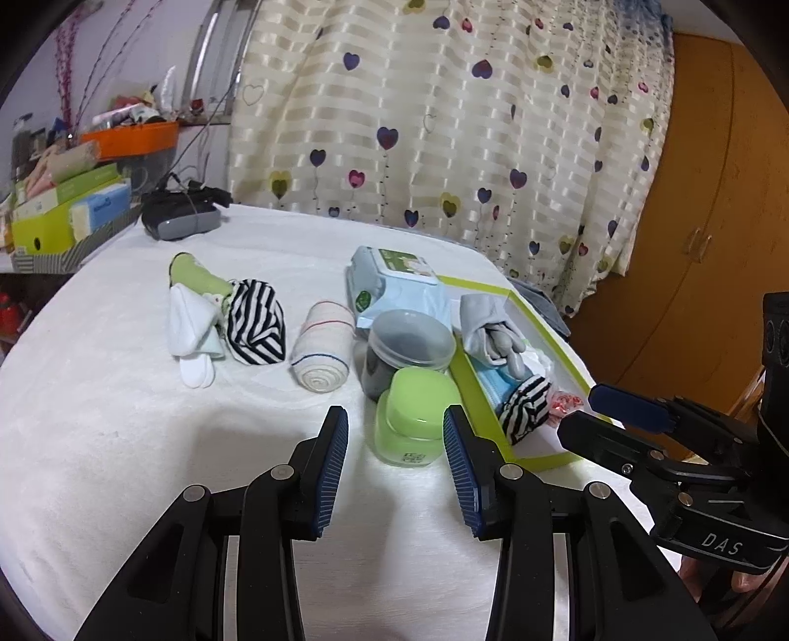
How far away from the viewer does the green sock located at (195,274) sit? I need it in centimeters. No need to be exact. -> 24 cm
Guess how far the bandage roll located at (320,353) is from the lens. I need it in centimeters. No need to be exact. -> 22 cm
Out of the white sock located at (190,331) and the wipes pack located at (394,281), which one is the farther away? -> the wipes pack
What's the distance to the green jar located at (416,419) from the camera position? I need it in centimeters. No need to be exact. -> 17 cm
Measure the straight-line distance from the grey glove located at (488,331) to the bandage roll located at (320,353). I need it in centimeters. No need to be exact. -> 15 cm
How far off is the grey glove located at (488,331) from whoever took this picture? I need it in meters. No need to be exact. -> 0.27 m
